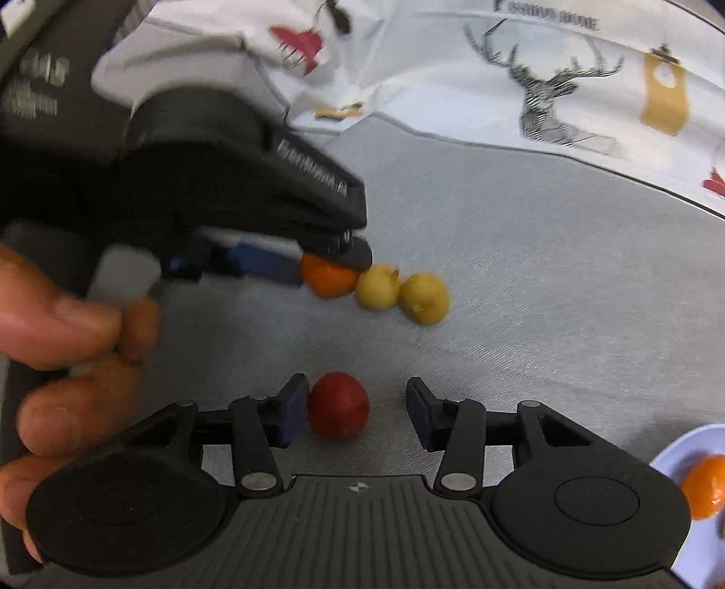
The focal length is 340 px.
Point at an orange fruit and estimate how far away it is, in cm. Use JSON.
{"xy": [328, 279], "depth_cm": 19.6}
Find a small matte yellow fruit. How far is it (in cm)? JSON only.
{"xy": [424, 293], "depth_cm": 17.9}
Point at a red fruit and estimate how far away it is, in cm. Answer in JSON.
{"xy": [338, 403], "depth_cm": 15.1}
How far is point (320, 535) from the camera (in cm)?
4.1
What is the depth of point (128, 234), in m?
0.097
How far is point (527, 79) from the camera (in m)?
0.284
